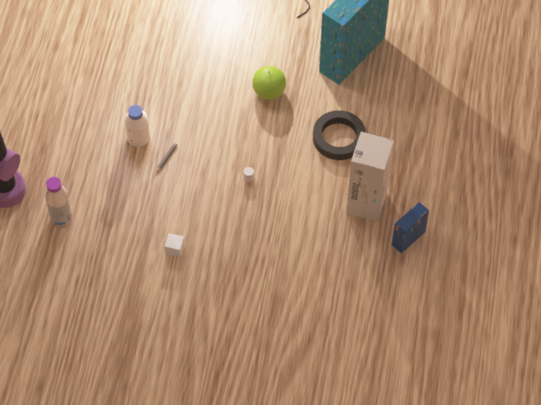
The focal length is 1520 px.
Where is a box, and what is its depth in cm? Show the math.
Location: (369, 176)
Opposite edges: (350, 174), (388, 179)
Span in the image = √((388 - 350)² + (179 - 174)²) = 38 px
Real span ≈ 7.9 cm
Distance = focal length · real span / span in the image = 1520 · 7.9 / 38 = 316.0 cm
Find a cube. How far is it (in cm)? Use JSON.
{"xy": [174, 245], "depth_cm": 308.3}
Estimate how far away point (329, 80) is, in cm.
333.6
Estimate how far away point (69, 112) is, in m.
3.289
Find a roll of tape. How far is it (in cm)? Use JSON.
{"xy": [330, 121], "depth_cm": 326.0}
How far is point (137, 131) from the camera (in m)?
3.193
